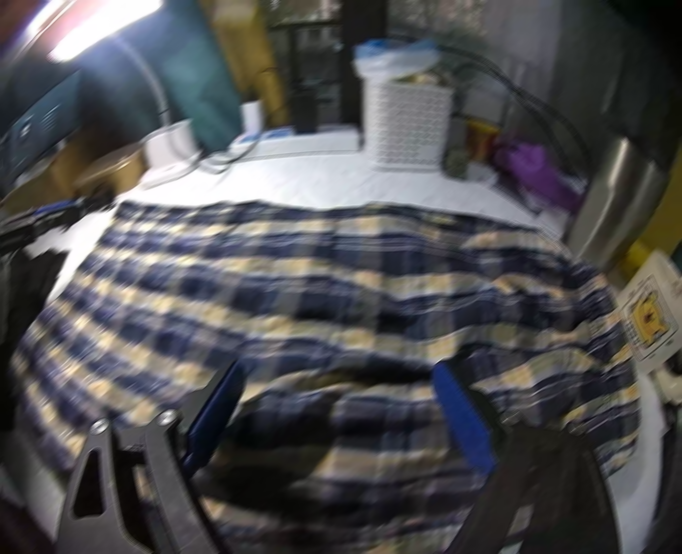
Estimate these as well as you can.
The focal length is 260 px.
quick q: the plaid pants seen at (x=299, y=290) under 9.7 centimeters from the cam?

nope

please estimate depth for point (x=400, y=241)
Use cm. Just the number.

16.3

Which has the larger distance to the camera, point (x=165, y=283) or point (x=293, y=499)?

point (x=165, y=283)

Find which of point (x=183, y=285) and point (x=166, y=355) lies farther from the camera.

point (x=183, y=285)

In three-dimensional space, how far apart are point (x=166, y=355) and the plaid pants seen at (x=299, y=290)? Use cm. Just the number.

9.4

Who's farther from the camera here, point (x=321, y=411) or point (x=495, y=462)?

point (x=321, y=411)

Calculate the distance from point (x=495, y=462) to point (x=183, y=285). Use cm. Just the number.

19.8

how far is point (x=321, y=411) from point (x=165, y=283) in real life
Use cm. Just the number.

14.9

